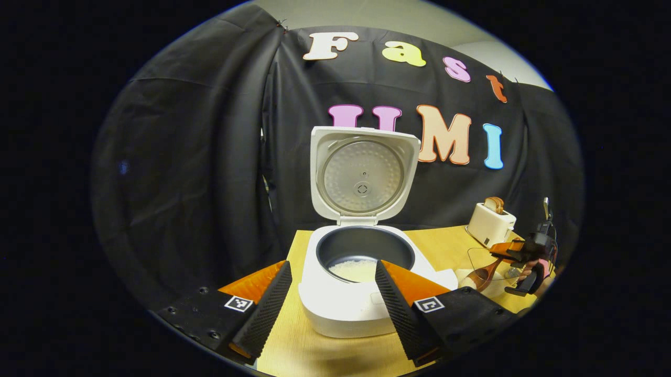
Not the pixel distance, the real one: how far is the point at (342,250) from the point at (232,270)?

498 mm

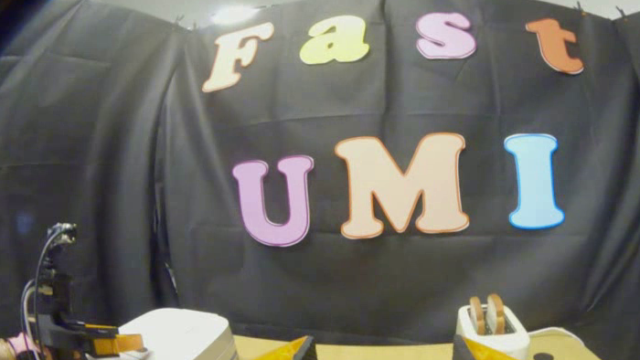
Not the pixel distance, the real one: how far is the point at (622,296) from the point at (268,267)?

1157 mm

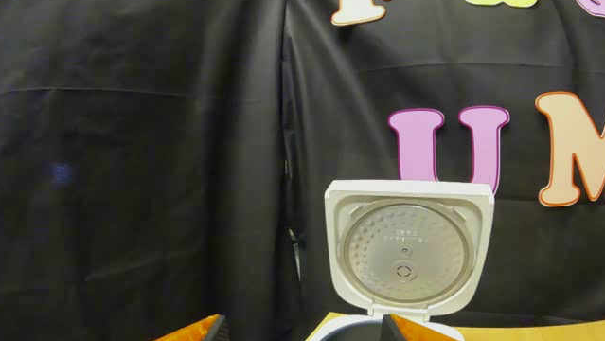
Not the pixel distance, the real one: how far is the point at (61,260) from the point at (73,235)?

59 mm

